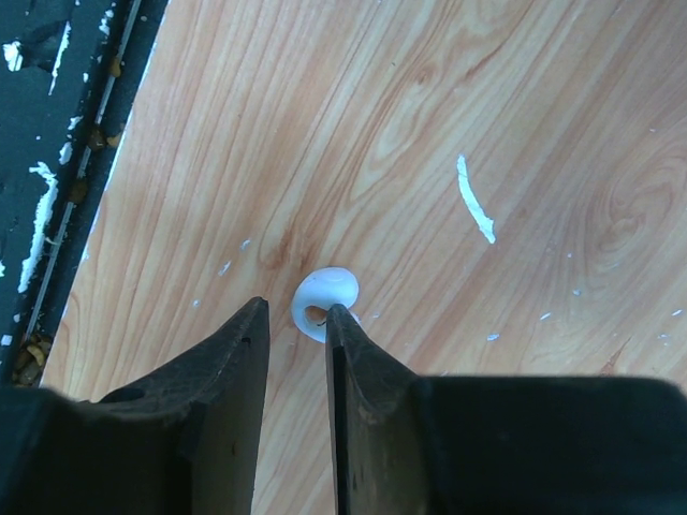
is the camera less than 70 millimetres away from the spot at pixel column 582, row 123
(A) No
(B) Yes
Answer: A
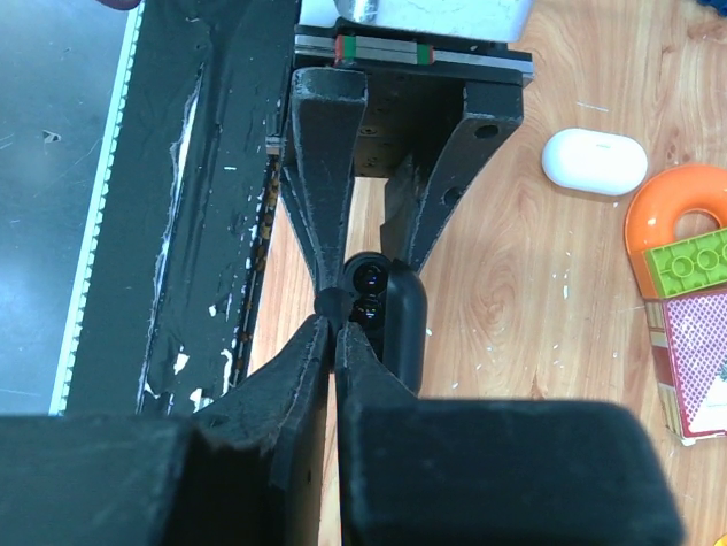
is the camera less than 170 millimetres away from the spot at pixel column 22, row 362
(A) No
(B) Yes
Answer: A
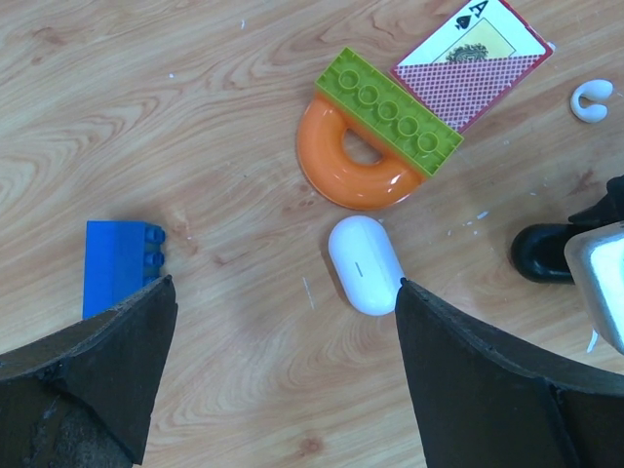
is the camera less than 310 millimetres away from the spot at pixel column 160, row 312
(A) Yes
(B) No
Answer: A
